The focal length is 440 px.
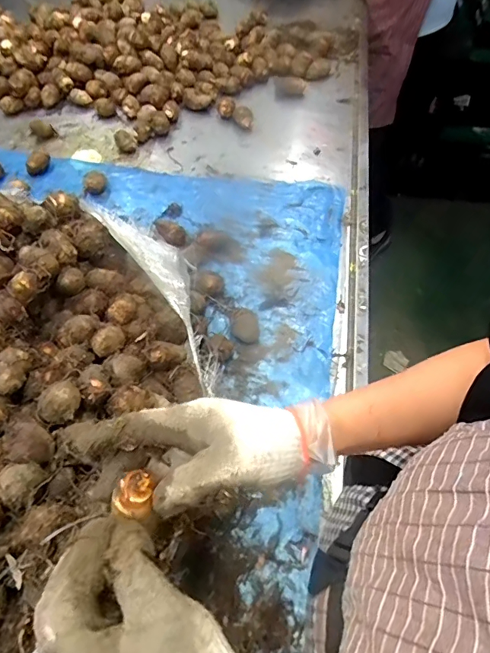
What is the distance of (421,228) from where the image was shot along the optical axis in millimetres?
1671

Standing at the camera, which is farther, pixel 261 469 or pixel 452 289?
pixel 452 289

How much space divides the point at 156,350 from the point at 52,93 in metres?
0.717

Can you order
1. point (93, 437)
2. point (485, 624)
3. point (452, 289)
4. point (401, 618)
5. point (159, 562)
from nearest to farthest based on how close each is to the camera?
point (485, 624) → point (401, 618) → point (93, 437) → point (159, 562) → point (452, 289)

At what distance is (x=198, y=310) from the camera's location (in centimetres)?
65.6

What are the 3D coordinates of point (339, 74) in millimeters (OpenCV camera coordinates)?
(200, -531, 922)

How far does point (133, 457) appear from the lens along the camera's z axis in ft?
1.051

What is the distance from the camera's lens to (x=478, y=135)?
1.388 metres

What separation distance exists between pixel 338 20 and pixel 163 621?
4.140ft

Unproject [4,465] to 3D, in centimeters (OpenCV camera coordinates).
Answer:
(-20.9, 12.1, 38.0)

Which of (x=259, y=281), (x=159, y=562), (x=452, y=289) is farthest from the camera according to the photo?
(x=452, y=289)

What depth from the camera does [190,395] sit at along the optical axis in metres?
0.512

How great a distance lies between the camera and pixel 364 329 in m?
0.622

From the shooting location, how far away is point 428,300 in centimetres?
148.7

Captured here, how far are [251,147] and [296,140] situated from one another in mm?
88

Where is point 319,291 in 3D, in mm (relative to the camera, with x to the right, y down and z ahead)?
(116, -55, 681)

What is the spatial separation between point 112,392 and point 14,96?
2.531 feet

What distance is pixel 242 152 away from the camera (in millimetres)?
850

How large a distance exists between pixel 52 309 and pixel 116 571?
0.359m

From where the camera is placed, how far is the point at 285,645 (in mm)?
459

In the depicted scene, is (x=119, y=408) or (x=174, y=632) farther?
(x=119, y=408)

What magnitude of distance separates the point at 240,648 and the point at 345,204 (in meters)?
0.657

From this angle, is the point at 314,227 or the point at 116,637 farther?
the point at 314,227
